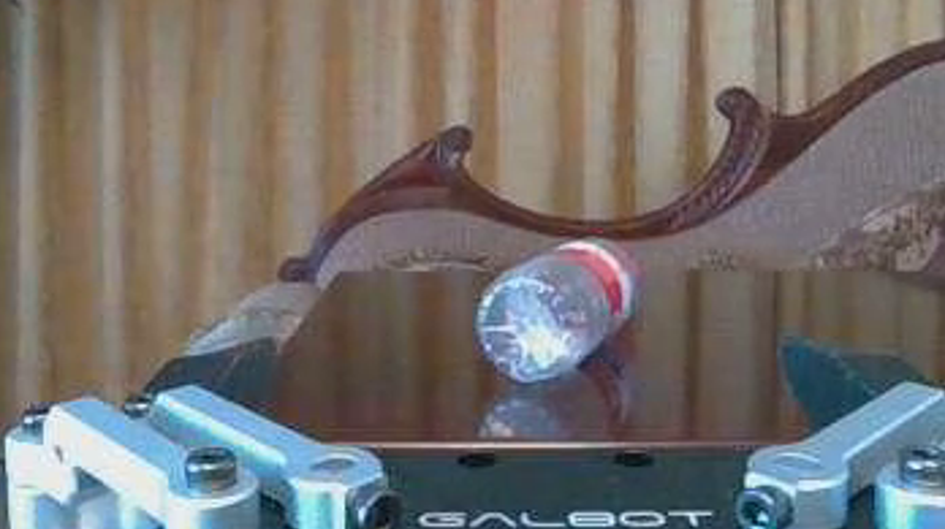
the bottle @ 555,305 camera distance: 58.3 centimetres
the bottle @ 555,305 est. width: 6.3 centimetres
